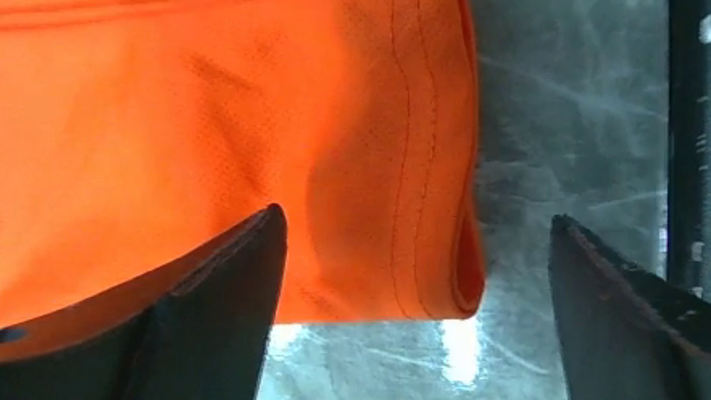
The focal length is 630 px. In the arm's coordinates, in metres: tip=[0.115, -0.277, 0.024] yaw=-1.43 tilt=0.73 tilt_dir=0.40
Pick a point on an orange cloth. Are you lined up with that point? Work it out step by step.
Orange cloth: pixel (197, 23)
Going straight down, the gripper lands at: (416, 227)
Gap right in the image ≈ -0.060 m
Gap up in the image ≈ 0.047 m
Image right, in the arm's axes = (cos(yaw), sin(yaw)) = (cos(-1.43), sin(-1.43)) = (0.140, -0.990)
Image up, in the arm's axes = (-sin(yaw), cos(yaw)) = (0.990, 0.140)
Move = gap right · image right + gap up · image up = -0.060 · (0.140, -0.990) + 0.047 · (0.990, 0.140) = (0.038, 0.066) m
New position = tip + move = (0.115, -0.277) + (0.038, 0.066) = (0.153, -0.211) m
Length of the move = √(0.038² + 0.066²) = 0.076 m
Lined up (within 0.02 m)? 0.076 ≥ 0.02, so no
